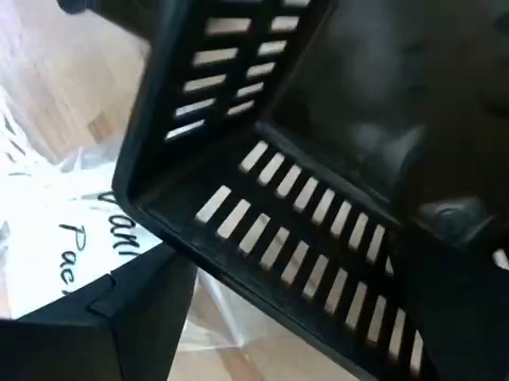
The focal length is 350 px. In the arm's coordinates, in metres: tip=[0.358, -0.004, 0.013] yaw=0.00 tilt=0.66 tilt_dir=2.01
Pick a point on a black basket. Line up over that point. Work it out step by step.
Black basket: pixel (282, 191)
Where the gripper would land: (303, 246)
Gap right in the picture: about -0.005 m
Gap up in the picture: about 0.016 m
Picture right, in the arm's axes = (cos(yaw), sin(yaw)) = (cos(0.00), sin(0.00)) = (1.000, 0.000)
Picture up, in the arm's axes = (-sin(yaw), cos(yaw)) = (0.000, 1.000)
Move = gap right * picture right + gap up * picture up = -0.005 * (1.000, 0.000) + 0.016 * (0.000, 1.000) = (-0.005, 0.016) m
Target = tip + move = (0.358, -0.004) + (-0.005, 0.016) = (0.353, 0.012) m
Length of the move = sqrt((-0.005)^2 + 0.016^2) = 0.017 m
Already lined up (within 0.02 m)? 0.017 < 0.02, so yes
